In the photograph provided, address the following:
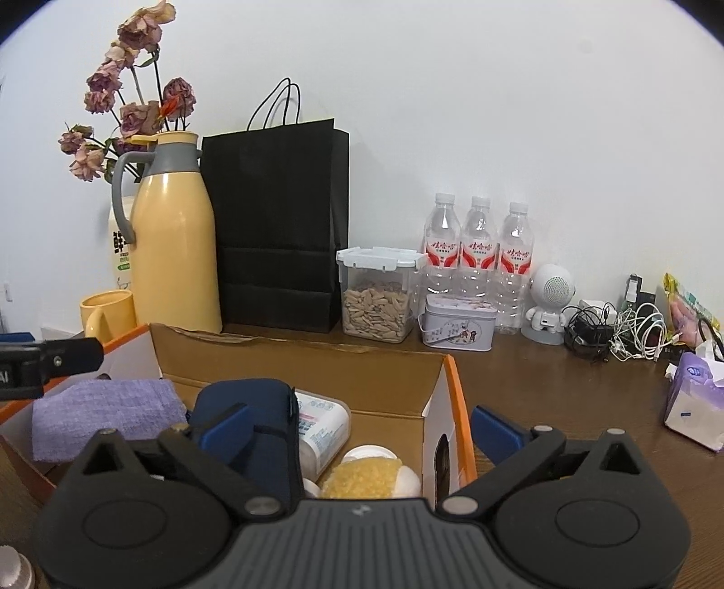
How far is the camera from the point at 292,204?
0.47 m

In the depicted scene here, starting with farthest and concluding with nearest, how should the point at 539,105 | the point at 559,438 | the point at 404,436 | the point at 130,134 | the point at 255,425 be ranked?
the point at 539,105, the point at 130,134, the point at 404,436, the point at 255,425, the point at 559,438

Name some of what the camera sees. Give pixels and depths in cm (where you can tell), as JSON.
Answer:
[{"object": "box", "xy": [294, 357], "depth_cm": 31.0}, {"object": "tissue pack", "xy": [696, 403]}, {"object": "tin", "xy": [457, 328], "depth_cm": 47.0}, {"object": "white labelled packet", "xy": [322, 423], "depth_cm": 23.4}, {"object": "navy pouch", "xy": [246, 399]}, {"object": "purple cloth", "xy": [104, 412], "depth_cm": 19.0}]

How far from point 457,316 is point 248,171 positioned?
394 mm

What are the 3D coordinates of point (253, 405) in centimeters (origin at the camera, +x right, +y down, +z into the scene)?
(-6.5, 4.6, 18.9)

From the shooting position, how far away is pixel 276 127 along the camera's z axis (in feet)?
1.45

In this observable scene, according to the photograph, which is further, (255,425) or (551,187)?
(551,187)

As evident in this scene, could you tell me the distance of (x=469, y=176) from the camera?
1.695ft

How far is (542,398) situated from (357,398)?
22.2 cm

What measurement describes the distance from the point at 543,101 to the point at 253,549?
681 millimetres

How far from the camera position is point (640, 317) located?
441mm

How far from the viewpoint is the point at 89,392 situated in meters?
0.20

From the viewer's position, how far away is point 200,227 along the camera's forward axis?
1.354 ft

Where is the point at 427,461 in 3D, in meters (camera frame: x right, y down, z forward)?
(0.049, 0.103, 0.242)

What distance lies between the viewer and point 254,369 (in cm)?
32.2

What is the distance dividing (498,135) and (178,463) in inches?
24.29

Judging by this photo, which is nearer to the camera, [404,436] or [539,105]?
[404,436]

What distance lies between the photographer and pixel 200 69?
50.5cm
